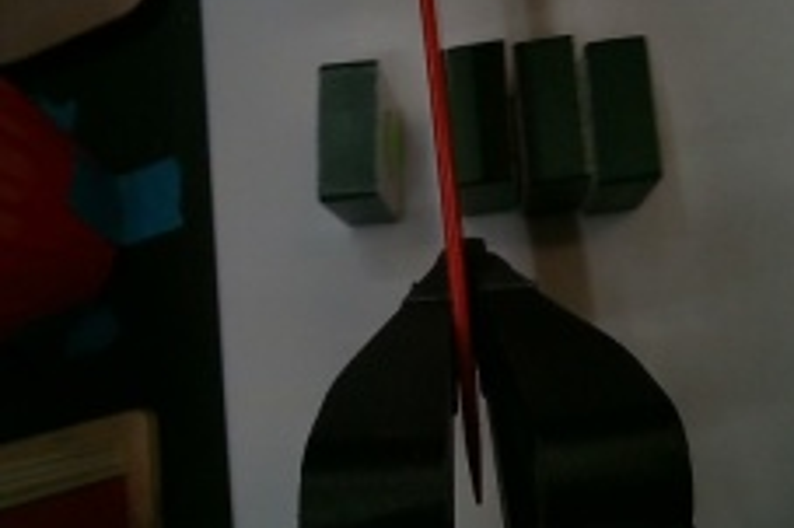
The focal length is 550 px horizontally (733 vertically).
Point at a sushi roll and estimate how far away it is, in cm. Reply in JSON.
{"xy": [526, 131], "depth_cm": 16.7}
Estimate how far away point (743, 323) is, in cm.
18.4
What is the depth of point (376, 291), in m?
0.20
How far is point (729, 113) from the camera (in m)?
0.19
